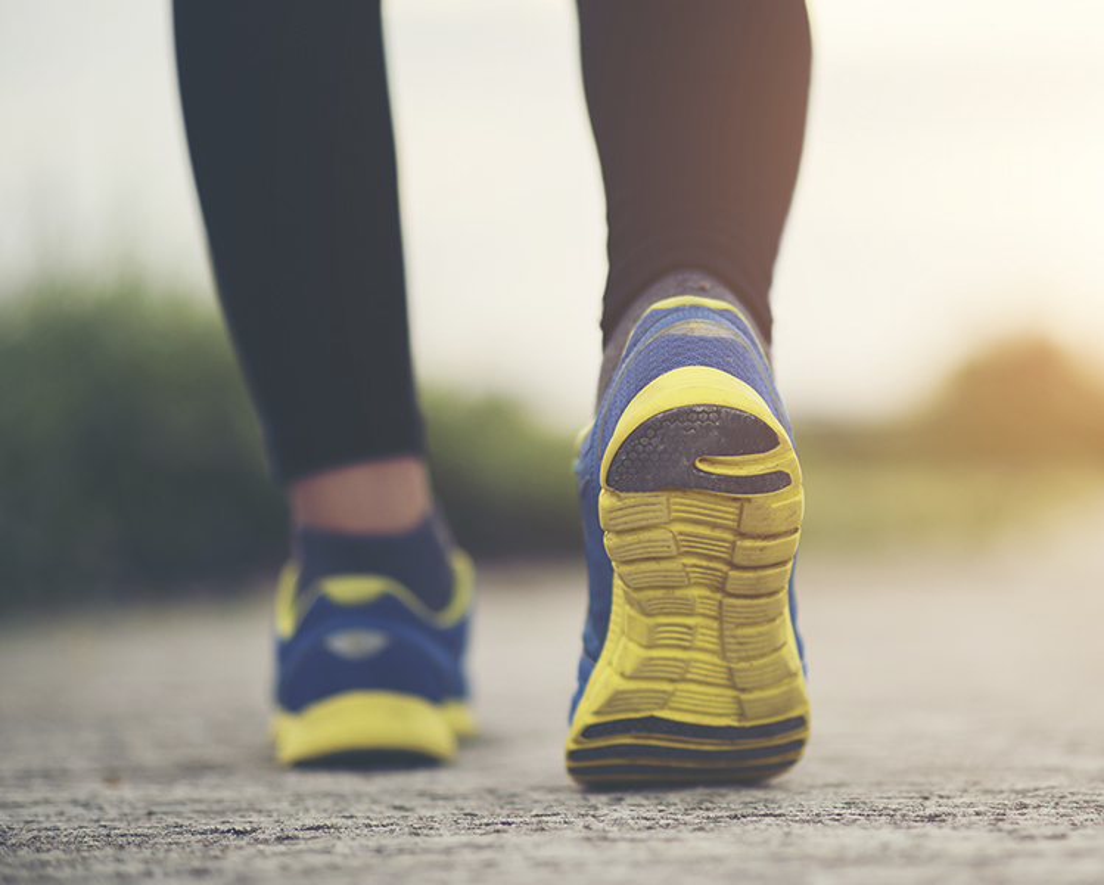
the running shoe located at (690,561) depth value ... 66 centimetres
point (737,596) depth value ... 67 centimetres
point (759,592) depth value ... 67 centimetres
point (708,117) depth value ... 73 centimetres
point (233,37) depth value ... 78 centimetres
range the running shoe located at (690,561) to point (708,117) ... 21 centimetres
